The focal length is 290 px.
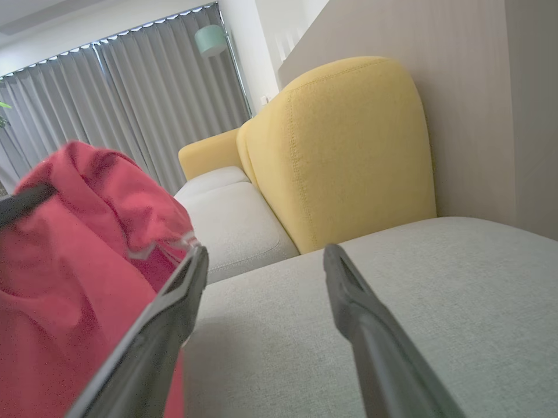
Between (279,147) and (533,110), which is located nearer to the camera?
(533,110)

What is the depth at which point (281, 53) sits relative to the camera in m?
1.757

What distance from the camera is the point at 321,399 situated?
0.726 feet

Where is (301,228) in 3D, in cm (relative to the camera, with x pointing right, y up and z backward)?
(5.0, -4.5, -65.4)

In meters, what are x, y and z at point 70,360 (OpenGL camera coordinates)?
(-0.147, -0.107, -0.183)

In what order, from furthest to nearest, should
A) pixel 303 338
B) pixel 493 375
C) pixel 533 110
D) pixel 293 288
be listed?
pixel 533 110 > pixel 293 288 > pixel 303 338 > pixel 493 375

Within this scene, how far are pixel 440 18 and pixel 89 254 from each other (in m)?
0.643

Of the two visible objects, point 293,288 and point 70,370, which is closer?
point 70,370

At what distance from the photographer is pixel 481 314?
0.877ft

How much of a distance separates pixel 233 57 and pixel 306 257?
3.532 metres

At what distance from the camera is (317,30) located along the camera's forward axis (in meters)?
1.048

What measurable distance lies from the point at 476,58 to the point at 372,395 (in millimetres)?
584

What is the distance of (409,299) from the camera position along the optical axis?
0.311 meters

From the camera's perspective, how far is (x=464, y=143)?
1.827 ft

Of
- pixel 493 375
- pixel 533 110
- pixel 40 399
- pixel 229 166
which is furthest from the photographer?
pixel 229 166

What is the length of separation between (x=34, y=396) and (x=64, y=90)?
4122 millimetres

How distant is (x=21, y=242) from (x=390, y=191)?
0.592 metres

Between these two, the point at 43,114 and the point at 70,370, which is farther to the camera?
the point at 43,114

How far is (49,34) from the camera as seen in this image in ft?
10.036

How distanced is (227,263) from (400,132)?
17.92 inches

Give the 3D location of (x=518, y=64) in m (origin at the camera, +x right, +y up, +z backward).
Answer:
(0.346, 0.209, -0.435)

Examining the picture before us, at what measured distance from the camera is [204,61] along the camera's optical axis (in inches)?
136.29

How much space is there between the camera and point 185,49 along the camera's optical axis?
3.397m
